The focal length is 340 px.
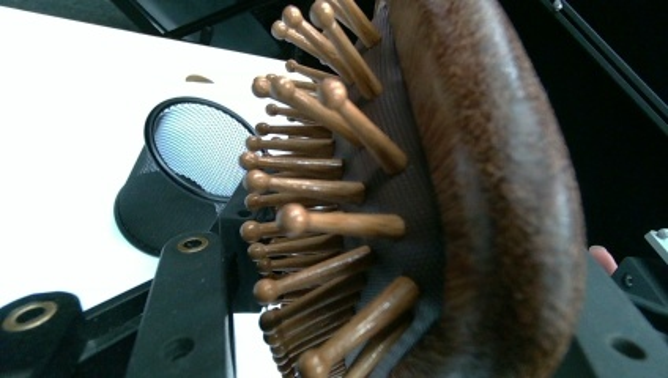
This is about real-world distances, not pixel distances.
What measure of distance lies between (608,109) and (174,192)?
1.09 metres

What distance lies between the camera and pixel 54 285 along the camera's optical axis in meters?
0.22

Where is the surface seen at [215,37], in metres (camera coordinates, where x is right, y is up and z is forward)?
(-0.303, 0.387, 0.866)

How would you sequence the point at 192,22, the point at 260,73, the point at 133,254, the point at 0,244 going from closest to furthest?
the point at 0,244
the point at 133,254
the point at 260,73
the point at 192,22

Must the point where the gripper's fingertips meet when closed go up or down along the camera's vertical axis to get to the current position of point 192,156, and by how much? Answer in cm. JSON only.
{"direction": "up", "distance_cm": 3.3}

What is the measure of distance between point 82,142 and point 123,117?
0.05 metres

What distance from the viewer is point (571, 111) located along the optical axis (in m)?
0.95

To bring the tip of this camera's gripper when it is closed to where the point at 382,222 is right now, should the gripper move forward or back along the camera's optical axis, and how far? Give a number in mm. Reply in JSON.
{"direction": "back", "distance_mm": 47}

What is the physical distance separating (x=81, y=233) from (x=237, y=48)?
780 mm

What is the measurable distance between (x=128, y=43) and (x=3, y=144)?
0.673ft

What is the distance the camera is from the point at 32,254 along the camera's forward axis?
21.9 centimetres

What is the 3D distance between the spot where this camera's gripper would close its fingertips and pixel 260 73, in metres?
0.48

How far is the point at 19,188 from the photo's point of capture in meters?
0.23

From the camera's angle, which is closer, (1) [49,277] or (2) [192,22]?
(1) [49,277]

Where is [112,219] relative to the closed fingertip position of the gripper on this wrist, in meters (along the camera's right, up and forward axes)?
(-0.181, -0.016, 0.150)

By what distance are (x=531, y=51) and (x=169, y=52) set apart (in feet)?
3.25

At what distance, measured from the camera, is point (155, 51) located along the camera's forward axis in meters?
0.42

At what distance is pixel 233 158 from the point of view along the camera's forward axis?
278 mm

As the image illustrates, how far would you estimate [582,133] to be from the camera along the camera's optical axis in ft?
3.07

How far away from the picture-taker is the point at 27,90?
0.903 ft

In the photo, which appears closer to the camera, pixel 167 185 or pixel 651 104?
pixel 167 185

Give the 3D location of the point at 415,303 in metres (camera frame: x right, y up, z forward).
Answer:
(0.015, -0.021, 0.064)

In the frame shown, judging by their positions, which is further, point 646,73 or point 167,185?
point 646,73

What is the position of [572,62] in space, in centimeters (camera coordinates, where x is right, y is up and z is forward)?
(66.2, 35.2, 94.1)

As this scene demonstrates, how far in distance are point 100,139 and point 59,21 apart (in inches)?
6.58

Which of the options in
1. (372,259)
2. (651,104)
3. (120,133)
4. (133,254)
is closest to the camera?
(372,259)

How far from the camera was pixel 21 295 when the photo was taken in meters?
0.21
